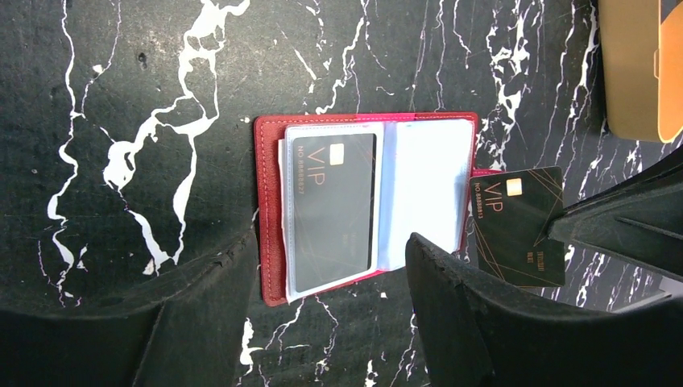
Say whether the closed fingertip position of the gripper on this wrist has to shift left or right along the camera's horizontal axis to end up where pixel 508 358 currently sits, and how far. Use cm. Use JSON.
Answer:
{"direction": "right", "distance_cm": 3.3}

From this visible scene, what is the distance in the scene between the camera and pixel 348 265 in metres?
0.208

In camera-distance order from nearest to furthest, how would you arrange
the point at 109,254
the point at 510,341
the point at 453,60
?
the point at 510,341, the point at 109,254, the point at 453,60

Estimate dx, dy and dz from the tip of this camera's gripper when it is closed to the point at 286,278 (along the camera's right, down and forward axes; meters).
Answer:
(-0.024, 0.026, 0.038)

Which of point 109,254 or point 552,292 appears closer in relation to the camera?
point 109,254

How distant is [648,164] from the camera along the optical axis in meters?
0.423

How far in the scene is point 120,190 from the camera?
0.483 feet

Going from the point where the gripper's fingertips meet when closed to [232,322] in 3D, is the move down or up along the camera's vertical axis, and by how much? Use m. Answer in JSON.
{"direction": "down", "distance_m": 0.023}

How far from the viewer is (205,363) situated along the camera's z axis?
0.301 ft

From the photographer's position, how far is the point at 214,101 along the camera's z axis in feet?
0.518

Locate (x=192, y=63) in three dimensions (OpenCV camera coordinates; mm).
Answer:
(-62, -58, 150)

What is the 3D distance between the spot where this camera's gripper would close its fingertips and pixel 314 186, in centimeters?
4.1

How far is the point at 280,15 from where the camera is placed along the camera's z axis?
163 mm

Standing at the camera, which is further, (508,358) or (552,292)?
(552,292)

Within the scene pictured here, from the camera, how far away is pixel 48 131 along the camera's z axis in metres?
0.131

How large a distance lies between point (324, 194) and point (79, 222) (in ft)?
0.361

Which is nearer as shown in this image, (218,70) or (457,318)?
(457,318)

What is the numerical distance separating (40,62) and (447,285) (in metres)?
0.158

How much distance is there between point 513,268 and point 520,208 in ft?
0.136

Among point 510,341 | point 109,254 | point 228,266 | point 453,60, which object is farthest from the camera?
point 453,60

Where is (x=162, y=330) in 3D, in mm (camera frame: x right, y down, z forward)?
(-34, 27, 69)

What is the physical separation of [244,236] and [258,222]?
49 mm

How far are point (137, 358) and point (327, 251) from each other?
14.0 centimetres

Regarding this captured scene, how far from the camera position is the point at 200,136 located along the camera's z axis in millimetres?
158

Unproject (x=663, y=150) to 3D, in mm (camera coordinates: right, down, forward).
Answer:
(414, -59, 434)

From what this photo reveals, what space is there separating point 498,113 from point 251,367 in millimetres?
242

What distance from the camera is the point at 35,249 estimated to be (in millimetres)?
137
